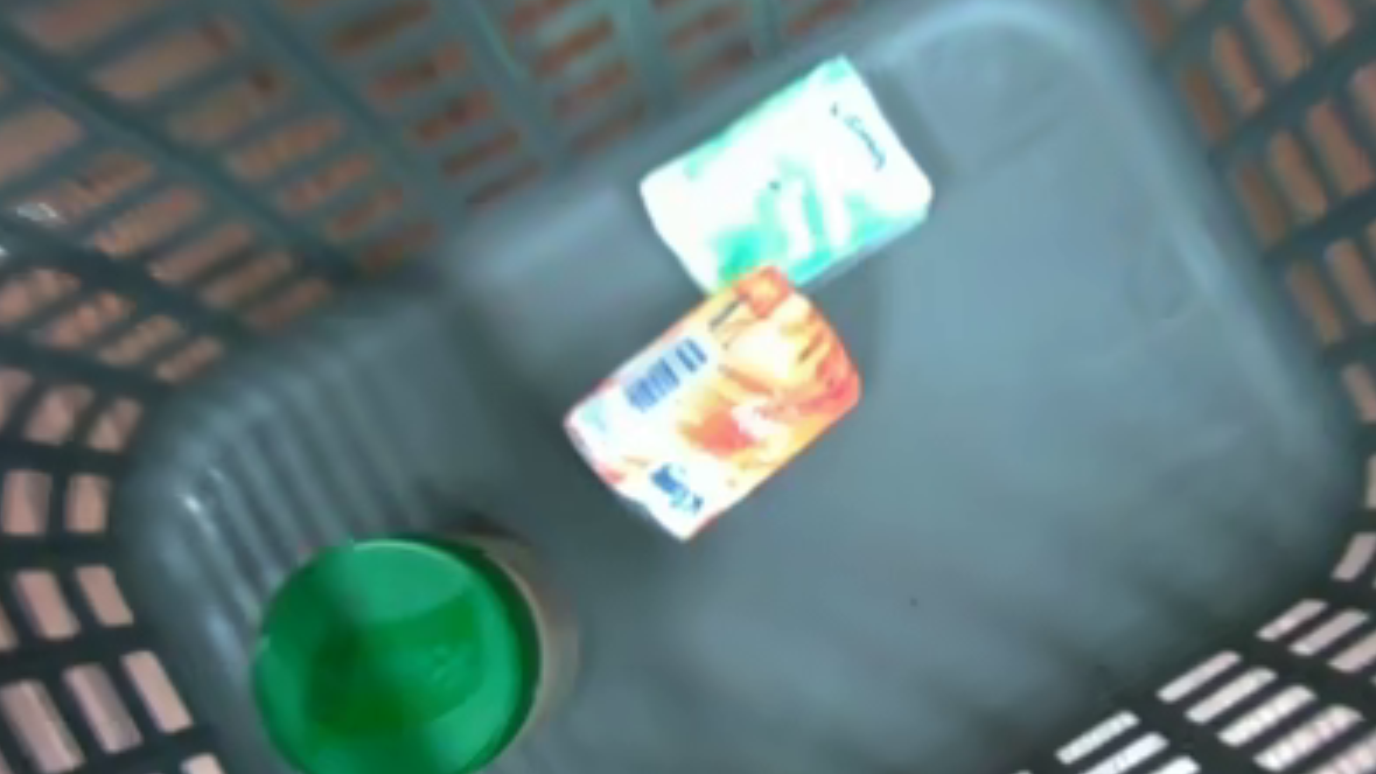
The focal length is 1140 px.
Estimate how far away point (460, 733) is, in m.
0.277
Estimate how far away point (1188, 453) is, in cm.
37.3
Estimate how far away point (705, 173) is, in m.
0.339
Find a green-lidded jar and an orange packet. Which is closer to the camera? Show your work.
Green-lidded jar: at (397, 667), depth ~ 27.6 cm
Orange packet: at (712, 401), depth ~ 31.6 cm
Compare the depths: 27.6 < 31.6
Answer: green-lidded jar
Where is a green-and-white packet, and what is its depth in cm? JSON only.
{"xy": [786, 176], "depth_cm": 33.8}
